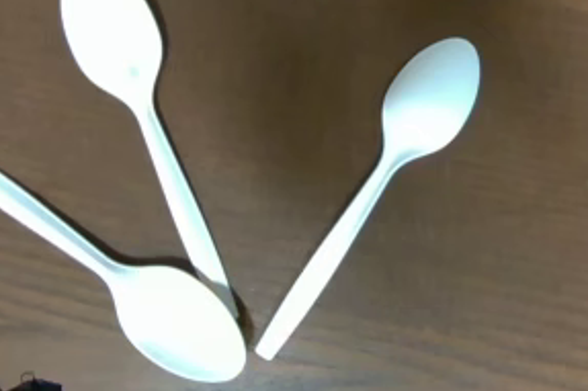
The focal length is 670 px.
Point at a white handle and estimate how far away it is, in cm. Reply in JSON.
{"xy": [316, 273], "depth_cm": 29.4}
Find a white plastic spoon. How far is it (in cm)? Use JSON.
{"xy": [431, 99], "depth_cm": 30.3}
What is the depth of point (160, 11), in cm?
30.0
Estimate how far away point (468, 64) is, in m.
0.308
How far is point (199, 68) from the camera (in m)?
0.299
